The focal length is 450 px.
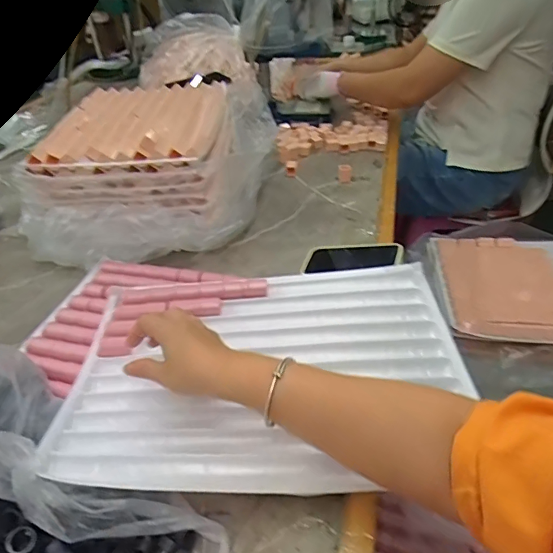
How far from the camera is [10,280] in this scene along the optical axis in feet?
2.50

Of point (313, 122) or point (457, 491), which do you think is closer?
point (457, 491)

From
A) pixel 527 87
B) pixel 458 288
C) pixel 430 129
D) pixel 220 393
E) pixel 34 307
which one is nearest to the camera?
pixel 220 393

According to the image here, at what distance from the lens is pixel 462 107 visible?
1.07 meters

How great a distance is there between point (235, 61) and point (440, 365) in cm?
124.9

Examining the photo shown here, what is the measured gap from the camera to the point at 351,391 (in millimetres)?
367

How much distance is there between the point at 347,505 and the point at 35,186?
663 mm

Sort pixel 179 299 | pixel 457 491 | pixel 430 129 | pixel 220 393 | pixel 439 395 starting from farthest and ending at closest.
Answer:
pixel 430 129, pixel 179 299, pixel 220 393, pixel 439 395, pixel 457 491

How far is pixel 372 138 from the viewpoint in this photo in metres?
1.10

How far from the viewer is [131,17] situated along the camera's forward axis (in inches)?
66.42

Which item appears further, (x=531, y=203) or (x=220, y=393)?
(x=531, y=203)

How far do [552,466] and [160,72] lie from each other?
153.6cm

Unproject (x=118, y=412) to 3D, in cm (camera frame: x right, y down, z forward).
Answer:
(-16.9, 14.5, 48.0)

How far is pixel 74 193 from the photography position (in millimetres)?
748

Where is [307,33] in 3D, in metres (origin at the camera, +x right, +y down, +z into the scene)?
(0.077, -0.610, 1.125)

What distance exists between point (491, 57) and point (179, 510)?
3.363ft

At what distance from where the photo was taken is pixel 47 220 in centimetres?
73.7

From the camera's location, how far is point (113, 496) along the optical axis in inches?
15.76

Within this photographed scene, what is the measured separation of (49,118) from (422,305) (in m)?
1.36

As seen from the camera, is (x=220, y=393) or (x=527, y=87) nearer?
(x=220, y=393)

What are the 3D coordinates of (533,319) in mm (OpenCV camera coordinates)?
(488, 81, 854)

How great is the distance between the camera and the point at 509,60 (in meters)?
0.97

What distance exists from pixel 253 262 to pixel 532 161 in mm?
844
